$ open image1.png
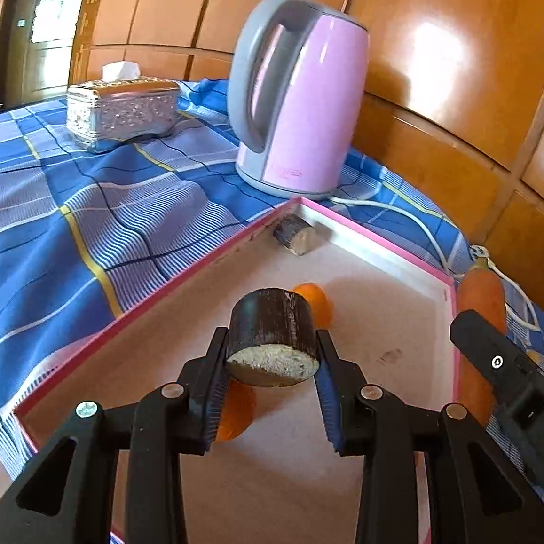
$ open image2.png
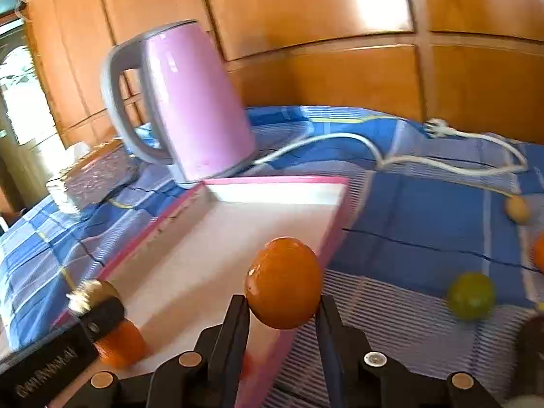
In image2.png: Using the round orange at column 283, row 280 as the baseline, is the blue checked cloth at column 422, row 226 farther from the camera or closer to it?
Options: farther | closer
farther
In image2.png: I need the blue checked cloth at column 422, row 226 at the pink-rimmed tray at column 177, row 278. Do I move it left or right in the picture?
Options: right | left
left
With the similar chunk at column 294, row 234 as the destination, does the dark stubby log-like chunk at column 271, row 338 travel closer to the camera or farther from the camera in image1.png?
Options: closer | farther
farther
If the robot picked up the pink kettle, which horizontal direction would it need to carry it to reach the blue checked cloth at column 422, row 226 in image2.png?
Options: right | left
right
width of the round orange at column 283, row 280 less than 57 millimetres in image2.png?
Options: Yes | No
Yes
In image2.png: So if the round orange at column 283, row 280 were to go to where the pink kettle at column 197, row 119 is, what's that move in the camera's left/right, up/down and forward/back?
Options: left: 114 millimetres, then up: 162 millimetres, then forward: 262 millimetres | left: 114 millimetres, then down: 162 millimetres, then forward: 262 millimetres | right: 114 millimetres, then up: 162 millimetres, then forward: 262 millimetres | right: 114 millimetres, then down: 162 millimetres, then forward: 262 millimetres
left: 114 millimetres, then up: 162 millimetres, then forward: 262 millimetres
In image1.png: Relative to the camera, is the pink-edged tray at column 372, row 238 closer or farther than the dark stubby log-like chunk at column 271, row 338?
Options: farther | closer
farther
